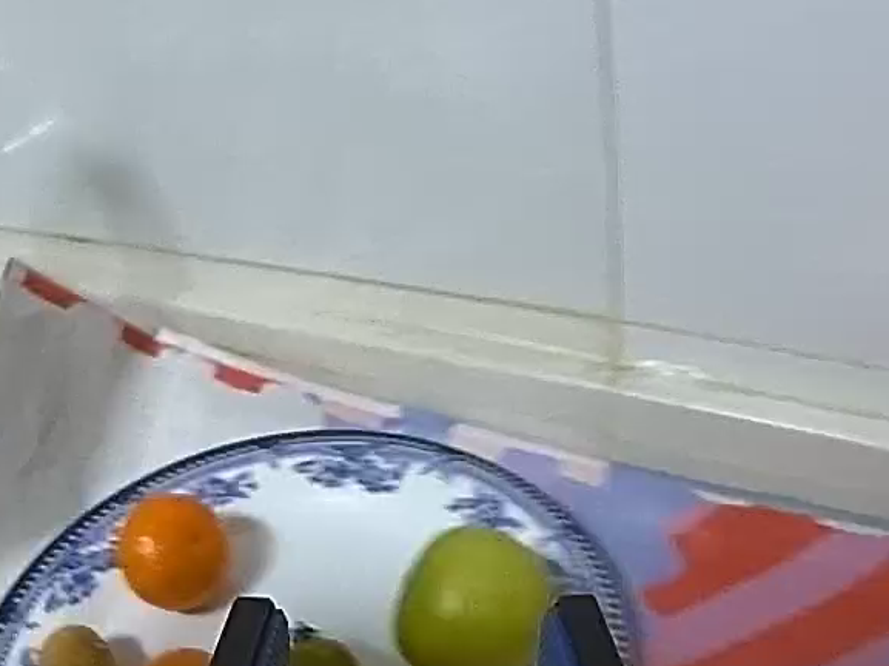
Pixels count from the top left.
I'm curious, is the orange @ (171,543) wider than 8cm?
no
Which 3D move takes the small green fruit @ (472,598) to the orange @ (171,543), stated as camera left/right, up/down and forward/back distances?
left by 9.7cm; up by 0.6cm; forward by 4.6cm
